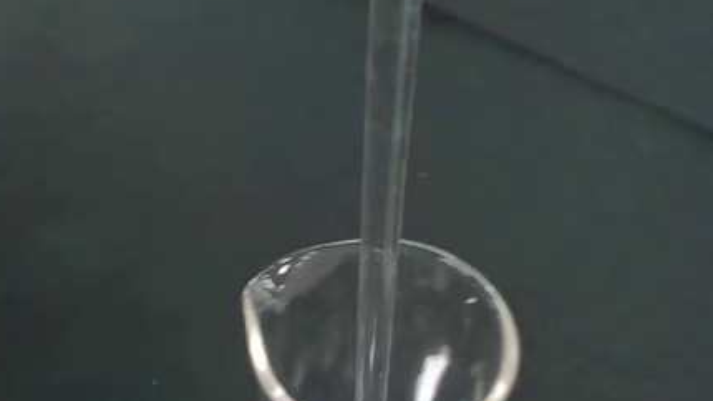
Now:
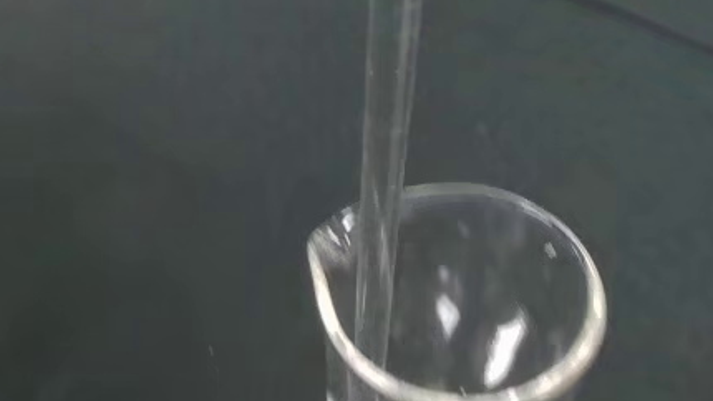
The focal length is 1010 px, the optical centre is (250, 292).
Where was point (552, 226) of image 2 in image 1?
[472, 279]
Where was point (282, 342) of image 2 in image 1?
[225, 374]
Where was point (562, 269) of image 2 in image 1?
[482, 319]
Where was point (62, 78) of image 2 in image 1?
[17, 111]
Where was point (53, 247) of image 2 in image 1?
[5, 278]
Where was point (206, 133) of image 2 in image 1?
[157, 169]
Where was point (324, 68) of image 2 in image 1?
[271, 109]
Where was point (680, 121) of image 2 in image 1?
[604, 169]
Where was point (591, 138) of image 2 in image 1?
[521, 183]
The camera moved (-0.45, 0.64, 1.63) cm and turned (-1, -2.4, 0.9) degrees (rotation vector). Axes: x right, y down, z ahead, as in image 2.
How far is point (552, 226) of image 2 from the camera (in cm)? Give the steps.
Match in image 1: (472, 279)
Lens distortion: small
Corrected for the turn = (472, 279) rotated by (1, 2.4, -0.9) degrees = (517, 257)
Shift in x = 517 - 552 = -35 px
Pixels from centre = 517 - 250 = 267 px
Depth = (focal length × move right - pixels from centre × move ahead) / shift = (1010 × (-0.45) - 267 × 1.63) / (-35) = (-454.5 - 435.21) / (-35) = -889.71 / (-35) = 25.4 cm
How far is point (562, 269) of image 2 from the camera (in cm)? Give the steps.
Match in image 1: (482, 319)
Lens distortion: small
Corrected for the turn = (482, 319) rotated by (1, 2.4, -0.9) degrees = (527, 298)
Shift in x = 527 - 562 = -35 px
Pixels from centre = 527 - 250 = 277 px
Depth = (focal length × move right - pixels from centre × move ahead) / shift = (1010 × (-0.45) - 277 × 1.63) / (-35) = (-454.5 - 451.51) / (-35) = -906.01 / (-35) = 25.9 cm
